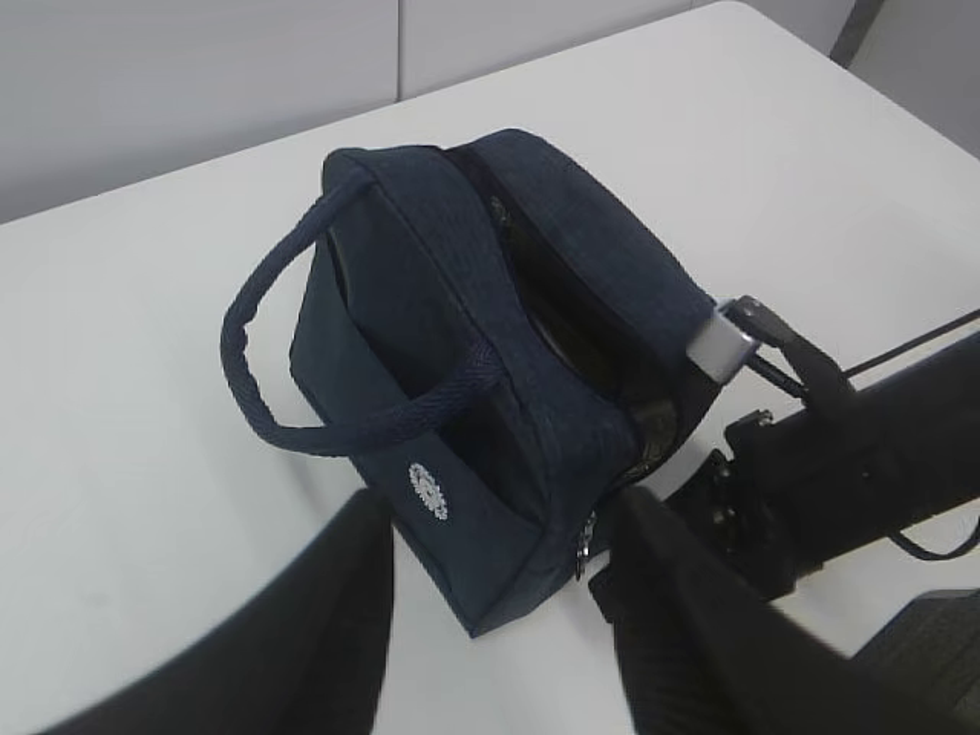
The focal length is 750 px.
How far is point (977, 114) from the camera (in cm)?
101.7
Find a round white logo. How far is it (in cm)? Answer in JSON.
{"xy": [426, 489], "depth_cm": 36.0}
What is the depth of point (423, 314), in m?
0.32
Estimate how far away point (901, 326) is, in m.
0.59
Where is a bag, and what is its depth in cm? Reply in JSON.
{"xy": [498, 325], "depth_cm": 29.4}
